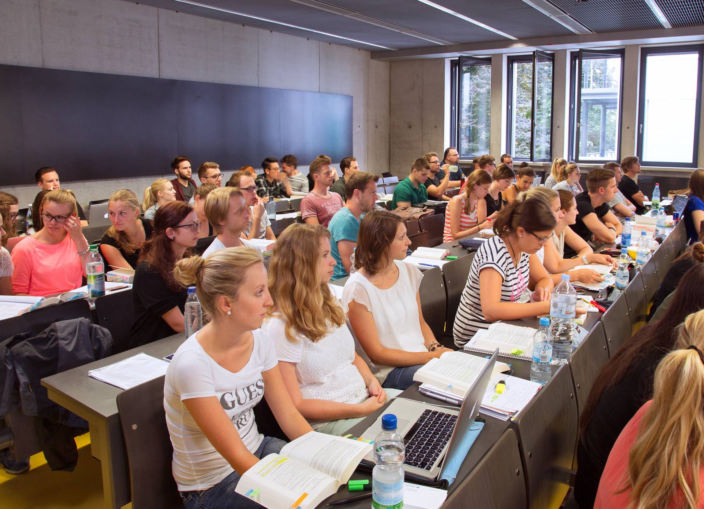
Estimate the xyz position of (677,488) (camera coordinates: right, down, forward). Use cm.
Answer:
(68, 49, 119)

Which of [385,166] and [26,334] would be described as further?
[385,166]

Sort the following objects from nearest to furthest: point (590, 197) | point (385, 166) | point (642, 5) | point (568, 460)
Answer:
point (568, 460) < point (590, 197) < point (642, 5) < point (385, 166)

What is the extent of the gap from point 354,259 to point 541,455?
144cm

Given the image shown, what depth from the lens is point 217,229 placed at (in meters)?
3.77

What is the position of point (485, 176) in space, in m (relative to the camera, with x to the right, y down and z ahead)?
(1.41, -0.83, 6.07)

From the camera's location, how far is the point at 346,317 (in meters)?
2.62

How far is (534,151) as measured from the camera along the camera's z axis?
11.7 meters

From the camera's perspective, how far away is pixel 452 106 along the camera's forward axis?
1342cm

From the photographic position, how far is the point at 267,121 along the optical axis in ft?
34.5

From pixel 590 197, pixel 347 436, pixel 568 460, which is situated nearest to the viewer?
pixel 347 436

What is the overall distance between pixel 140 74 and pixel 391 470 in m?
8.22

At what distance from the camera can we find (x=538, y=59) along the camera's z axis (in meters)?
11.0

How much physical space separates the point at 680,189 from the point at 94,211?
993 cm

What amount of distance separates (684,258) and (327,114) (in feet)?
30.5

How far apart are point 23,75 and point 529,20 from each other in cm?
745

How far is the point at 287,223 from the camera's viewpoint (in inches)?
253

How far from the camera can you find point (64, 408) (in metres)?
2.52

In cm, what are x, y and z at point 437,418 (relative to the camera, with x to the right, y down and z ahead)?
(30, 57, 198)

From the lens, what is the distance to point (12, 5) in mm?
6861

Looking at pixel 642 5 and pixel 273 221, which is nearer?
pixel 273 221

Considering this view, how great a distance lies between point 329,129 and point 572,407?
10406 mm

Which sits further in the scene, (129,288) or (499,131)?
(499,131)
